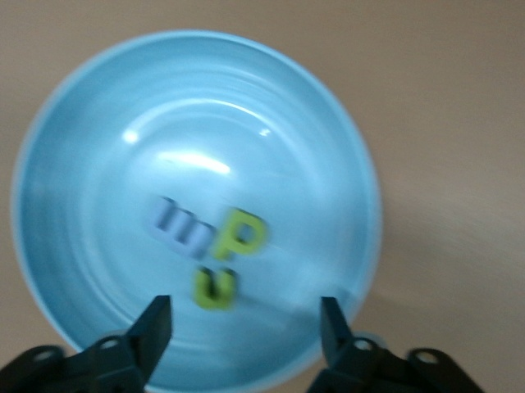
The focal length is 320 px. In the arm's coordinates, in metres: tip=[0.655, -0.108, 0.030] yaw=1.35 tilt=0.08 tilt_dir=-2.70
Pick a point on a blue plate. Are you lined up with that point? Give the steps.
Blue plate: at (194, 171)
Where the gripper would land: (249, 303)
Gap right in the picture: about -0.031 m
Gap up in the picture: about 0.079 m
Picture right, in the arm's axes = (cos(yaw), sin(yaw)) = (cos(1.35), sin(1.35)) = (0.219, 0.976)
Picture up, in the arm's axes = (-sin(yaw), cos(yaw)) = (-0.976, 0.219)
Move = gap right * picture right + gap up * picture up = -0.031 * (0.219, 0.976) + 0.079 * (-0.976, 0.219) = (-0.084, -0.013) m
New position = tip + move = (0.655, -0.108) + (-0.084, -0.013) = (0.571, -0.121) m
Distance to move = sqrt((-0.084)^2 + (-0.013)^2) = 0.085 m
Lined up (within 0.02 m)? 0.085 >= 0.02, so no
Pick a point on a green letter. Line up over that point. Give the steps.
Green letter: at (230, 241)
Where the gripper would land: (249, 303)
Gap right in the picture: about -0.010 m
Gap up in the picture: about 0.038 m
Picture right, in the arm's axes = (cos(yaw), sin(yaw)) = (cos(1.35), sin(1.35)) = (0.219, 0.976)
Picture up, in the arm's axes = (-sin(yaw), cos(yaw)) = (-0.976, 0.219)
Move = gap right * picture right + gap up * picture up = -0.010 * (0.219, 0.976) + 0.038 * (-0.976, 0.219) = (-0.039, -0.001) m
New position = tip + move = (0.655, -0.108) + (-0.039, -0.001) = (0.616, -0.109) m
Distance to move = sqrt((-0.039)^2 + (-0.001)^2) = 0.039 m
Lined up already (within 0.02 m)? 0.039 >= 0.02, so no
